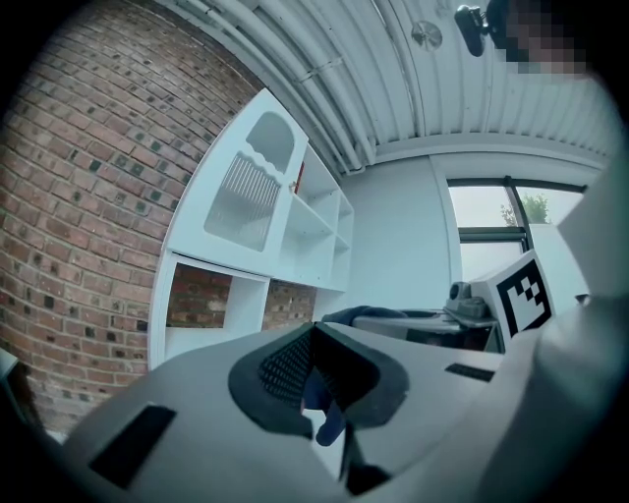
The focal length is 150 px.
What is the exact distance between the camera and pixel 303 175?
829 mm

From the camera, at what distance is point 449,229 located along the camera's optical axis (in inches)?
38.54

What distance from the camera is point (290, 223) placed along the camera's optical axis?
0.809 meters

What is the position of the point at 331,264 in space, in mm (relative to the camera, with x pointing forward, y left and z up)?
(808, -99, -82)

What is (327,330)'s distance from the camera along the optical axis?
0.307ft

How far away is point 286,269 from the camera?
86.3 cm

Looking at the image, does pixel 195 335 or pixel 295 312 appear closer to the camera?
pixel 195 335

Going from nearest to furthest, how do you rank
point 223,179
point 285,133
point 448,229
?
point 223,179
point 285,133
point 448,229

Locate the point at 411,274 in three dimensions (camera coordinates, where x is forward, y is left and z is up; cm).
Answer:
(104.2, -77.3, -19.6)

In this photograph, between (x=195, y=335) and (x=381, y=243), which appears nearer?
(x=195, y=335)

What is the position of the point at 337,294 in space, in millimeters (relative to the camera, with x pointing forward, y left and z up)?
(1032, -172, -319)

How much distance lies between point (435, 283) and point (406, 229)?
1.682 feet

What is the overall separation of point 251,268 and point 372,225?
4.009 ft

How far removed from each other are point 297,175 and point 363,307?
541 mm

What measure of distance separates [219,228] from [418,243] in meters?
1.342

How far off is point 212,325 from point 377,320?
70.9 centimetres

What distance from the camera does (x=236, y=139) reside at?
1.065 ft

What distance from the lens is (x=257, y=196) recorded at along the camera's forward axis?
1.333ft

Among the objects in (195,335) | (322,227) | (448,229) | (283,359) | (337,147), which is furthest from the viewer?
(337,147)

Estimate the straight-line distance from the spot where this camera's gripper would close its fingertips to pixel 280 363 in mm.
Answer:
51

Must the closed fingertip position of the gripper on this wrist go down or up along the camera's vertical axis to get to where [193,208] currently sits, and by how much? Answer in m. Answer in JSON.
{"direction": "up", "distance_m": 0.141}

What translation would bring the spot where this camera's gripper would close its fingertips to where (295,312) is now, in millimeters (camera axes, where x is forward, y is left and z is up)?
(899, 139, -399)

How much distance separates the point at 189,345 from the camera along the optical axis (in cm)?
29.5

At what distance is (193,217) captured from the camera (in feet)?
0.851

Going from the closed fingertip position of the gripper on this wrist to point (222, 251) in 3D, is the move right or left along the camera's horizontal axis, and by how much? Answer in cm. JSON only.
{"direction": "left", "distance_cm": 22.3}

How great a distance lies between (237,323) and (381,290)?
3.344ft

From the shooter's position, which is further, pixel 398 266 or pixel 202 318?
pixel 398 266
